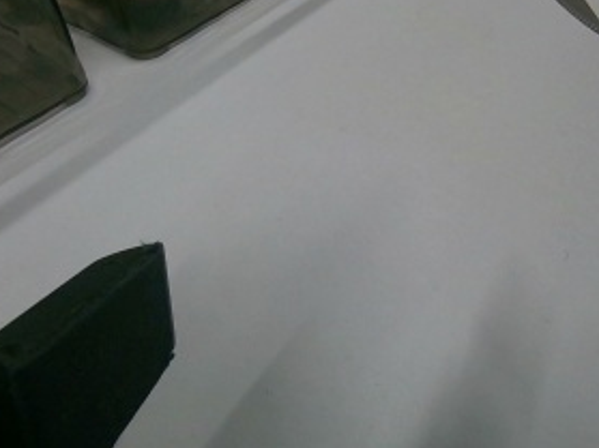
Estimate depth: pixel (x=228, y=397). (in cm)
Around 12.3 centimetres.

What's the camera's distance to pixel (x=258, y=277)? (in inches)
Close to 5.7 inches.

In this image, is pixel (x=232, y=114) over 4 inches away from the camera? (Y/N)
Y

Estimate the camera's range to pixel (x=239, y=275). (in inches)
Somewhere near 5.7 inches.

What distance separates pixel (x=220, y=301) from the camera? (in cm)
Around 14.0 centimetres.

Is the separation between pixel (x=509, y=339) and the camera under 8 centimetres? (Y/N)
N

